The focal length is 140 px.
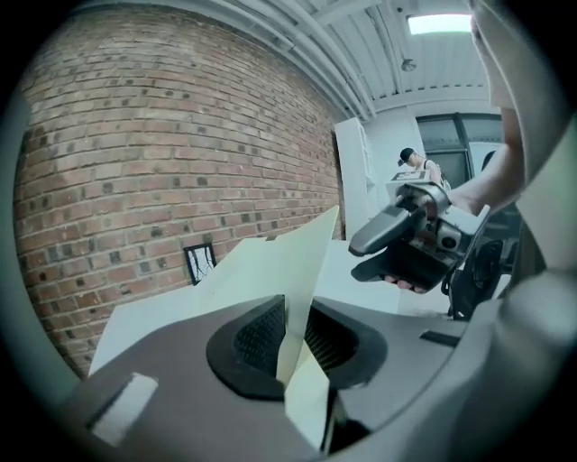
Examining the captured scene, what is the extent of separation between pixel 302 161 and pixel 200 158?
70.9 cm

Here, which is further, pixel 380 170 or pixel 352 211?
pixel 380 170

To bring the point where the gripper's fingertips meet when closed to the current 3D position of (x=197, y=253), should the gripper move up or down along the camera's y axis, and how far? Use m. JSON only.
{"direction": "down", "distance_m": 0.041}

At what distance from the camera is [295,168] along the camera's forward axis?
35.70 inches

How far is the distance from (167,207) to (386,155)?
280.7 cm

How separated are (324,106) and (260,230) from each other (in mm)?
1660

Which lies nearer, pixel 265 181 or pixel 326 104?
pixel 265 181

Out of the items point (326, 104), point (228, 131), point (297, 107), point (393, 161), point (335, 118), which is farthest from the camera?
point (393, 161)

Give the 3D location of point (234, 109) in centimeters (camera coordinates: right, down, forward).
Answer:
(-29.5, -62.7, 54.9)

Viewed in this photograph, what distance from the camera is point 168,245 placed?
0.399 meters

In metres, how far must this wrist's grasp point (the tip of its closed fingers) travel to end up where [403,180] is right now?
0.210

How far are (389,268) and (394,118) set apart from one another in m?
3.007

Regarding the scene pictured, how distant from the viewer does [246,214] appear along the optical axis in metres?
0.648

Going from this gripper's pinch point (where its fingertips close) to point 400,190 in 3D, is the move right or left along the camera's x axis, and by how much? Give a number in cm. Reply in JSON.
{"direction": "right", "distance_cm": 14.6}

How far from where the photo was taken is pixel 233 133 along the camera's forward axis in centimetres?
56.7

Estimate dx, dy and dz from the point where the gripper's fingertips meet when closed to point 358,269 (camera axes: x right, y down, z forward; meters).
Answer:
(0.075, -0.003, 0.046)

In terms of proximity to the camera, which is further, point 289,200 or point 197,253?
point 289,200

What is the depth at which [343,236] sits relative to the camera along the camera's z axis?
150.0 centimetres

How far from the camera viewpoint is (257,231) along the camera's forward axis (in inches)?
27.39

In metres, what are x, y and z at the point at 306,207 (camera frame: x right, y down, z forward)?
(0.119, -0.159, 1.010)

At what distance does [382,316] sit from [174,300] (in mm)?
548

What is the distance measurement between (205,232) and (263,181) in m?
0.400

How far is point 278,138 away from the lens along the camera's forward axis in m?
0.780

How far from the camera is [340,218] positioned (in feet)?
4.777

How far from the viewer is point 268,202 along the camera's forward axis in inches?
29.29

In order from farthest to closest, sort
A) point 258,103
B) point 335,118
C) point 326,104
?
point 335,118 > point 326,104 > point 258,103

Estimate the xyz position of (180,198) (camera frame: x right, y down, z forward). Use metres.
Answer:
(-0.419, -0.118, 0.429)
